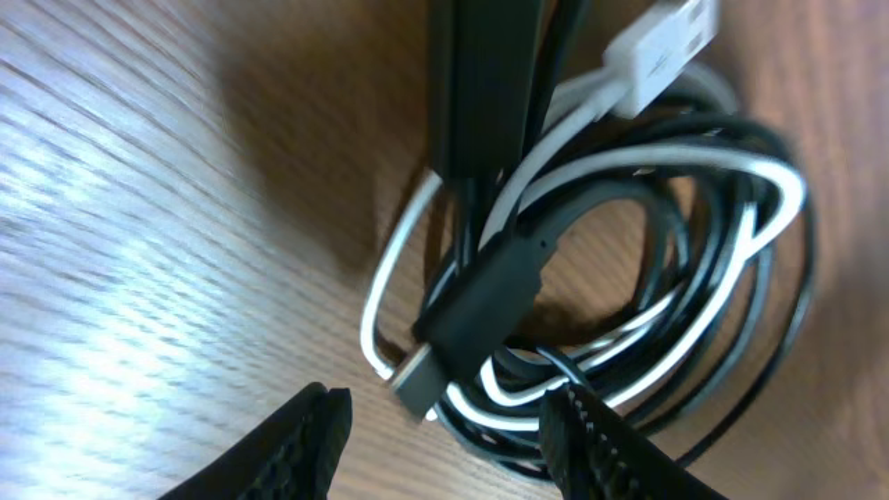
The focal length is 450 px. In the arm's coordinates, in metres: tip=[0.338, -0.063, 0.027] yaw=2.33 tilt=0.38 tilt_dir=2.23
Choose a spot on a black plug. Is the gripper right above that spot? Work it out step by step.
Black plug: pixel (478, 306)
Where the gripper would land: (393, 309)
Error right in the picture ≈ 0.009 m
Error up in the picture ≈ 0.020 m
Picture right, in the arm's axes = (cos(yaw), sin(yaw)) = (cos(2.33), sin(2.33)) = (-0.688, 0.725)
Picture up, in the arm's axes = (-sin(yaw), cos(yaw)) = (-0.725, -0.688)
Move = error right * picture right + error up * picture up = 0.009 * (-0.688, 0.725) + 0.020 * (-0.725, -0.688) = (-0.021, -0.007) m
New position = tip + move = (0.338, -0.063) + (-0.021, -0.007) = (0.317, -0.070) m
Distance to move = sqrt((-0.021)^2 + (-0.007)^2) = 0.022 m
Lined up (within 0.02 m)? 0.022 >= 0.02, so no
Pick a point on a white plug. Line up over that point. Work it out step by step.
White plug: pixel (667, 40)
Where the gripper would land: (393, 309)
Error right in the picture ≈ 0.049 m
Error up in the picture ≈ 0.071 m
Picture right, in the arm's axes = (cos(yaw), sin(yaw)) = (cos(2.33), sin(2.33)) = (-0.688, 0.725)
Picture up, in the arm's axes = (-sin(yaw), cos(yaw)) = (-0.725, -0.688)
Move = error right * picture right + error up * picture up = 0.049 * (-0.688, 0.725) + 0.071 * (-0.725, -0.688) = (-0.085, -0.013) m
New position = tip + move = (0.338, -0.063) + (-0.085, -0.013) = (0.253, -0.076) m
Distance to move = sqrt((-0.085)^2 + (-0.013)^2) = 0.086 m
Lined up to begin with (within 0.02 m)? 0.086 >= 0.02, so no
